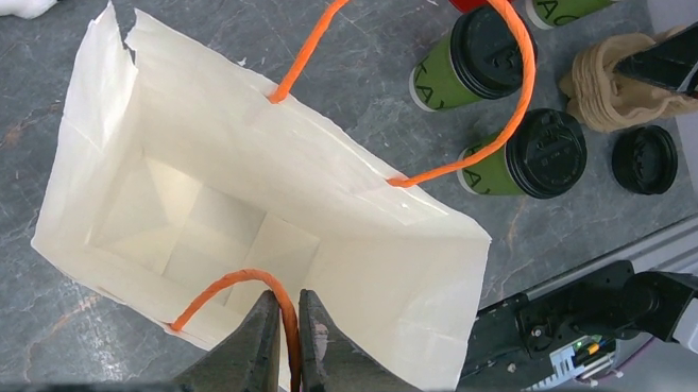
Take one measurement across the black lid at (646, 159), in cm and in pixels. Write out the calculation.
Actual size ≈ 9.1 cm
Edge pixels: (612, 159), (677, 159)
Size in pixels = 677 - 612 = 65 px
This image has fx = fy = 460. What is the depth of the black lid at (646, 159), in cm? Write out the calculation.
Distance = focal length * actual size / size in pixels = 460 * 9.1 / 65 = 64.4 cm
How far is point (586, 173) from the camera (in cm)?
61.3
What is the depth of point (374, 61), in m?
0.525
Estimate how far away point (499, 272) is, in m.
0.572
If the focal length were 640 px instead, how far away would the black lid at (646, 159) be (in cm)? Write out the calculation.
Distance = focal length * actual size / size in pixels = 640 * 9.1 / 65 = 89.6 cm
